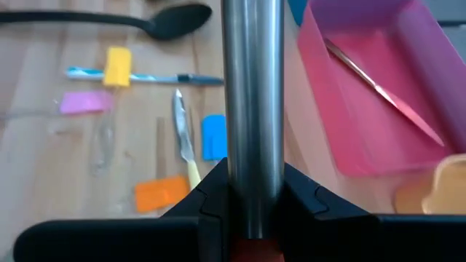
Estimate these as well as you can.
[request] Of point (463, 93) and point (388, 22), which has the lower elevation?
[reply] Point (388, 22) is lower.
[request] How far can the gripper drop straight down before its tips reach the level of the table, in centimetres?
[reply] The tips are 17.4 cm up.
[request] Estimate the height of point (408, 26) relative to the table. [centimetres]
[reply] It's 3.6 cm up.
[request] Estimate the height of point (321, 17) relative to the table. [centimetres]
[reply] Its height is 3.8 cm.
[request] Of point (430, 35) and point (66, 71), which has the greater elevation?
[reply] Point (430, 35) is higher.
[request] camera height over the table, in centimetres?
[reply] The camera is at 28.0 cm.
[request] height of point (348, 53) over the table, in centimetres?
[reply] Its height is 0.0 cm.
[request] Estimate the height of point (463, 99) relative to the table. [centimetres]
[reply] Its height is 4.2 cm.
